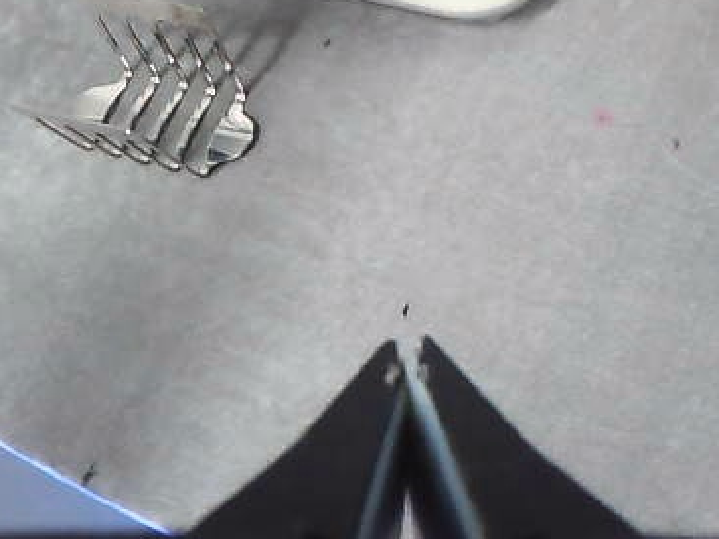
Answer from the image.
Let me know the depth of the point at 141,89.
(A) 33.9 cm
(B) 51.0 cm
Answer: (B)
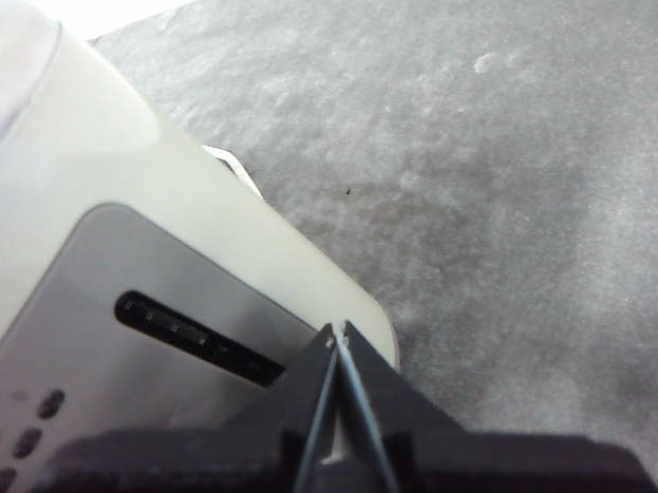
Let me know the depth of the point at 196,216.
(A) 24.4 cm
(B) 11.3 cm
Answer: (B)
